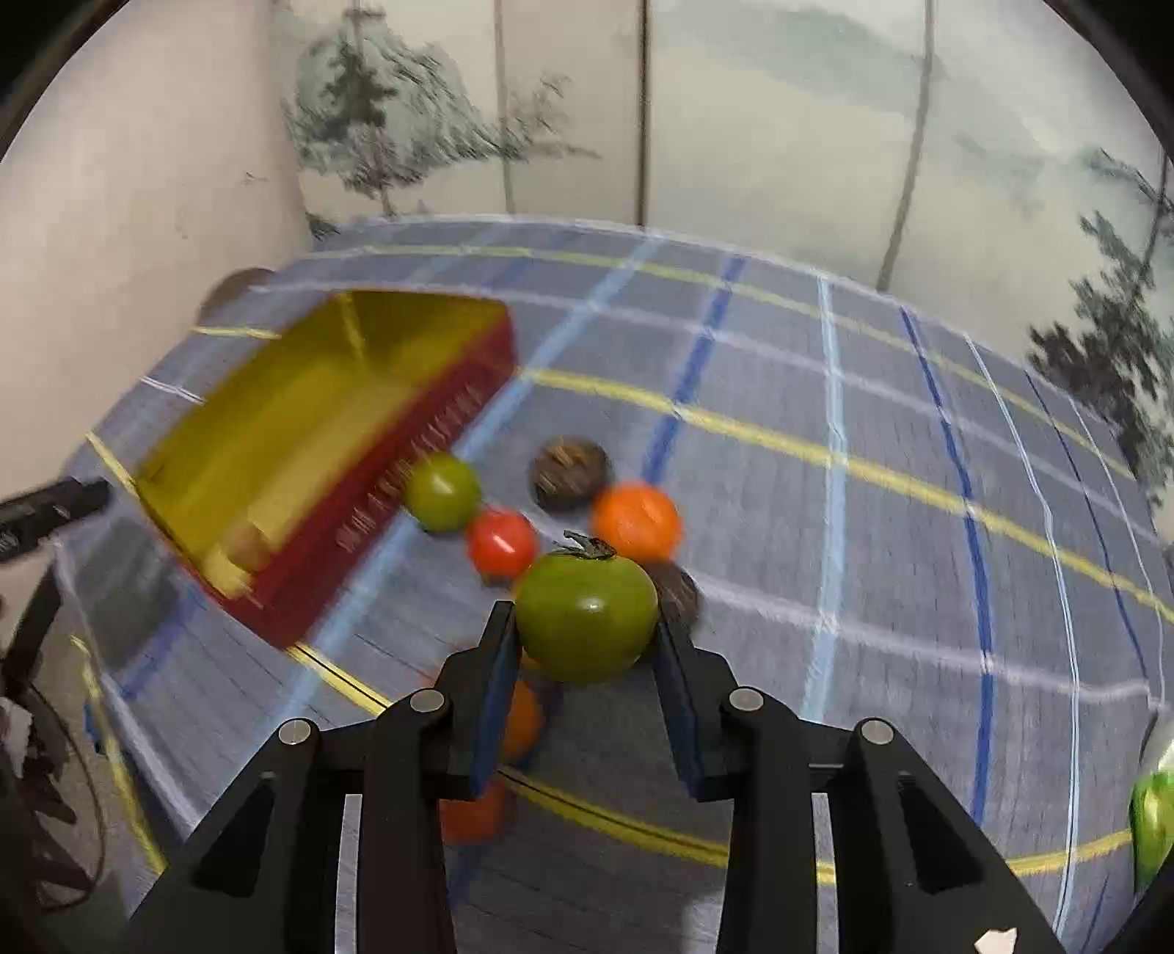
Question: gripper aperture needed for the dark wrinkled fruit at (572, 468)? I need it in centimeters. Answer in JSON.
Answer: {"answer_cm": 3.8}

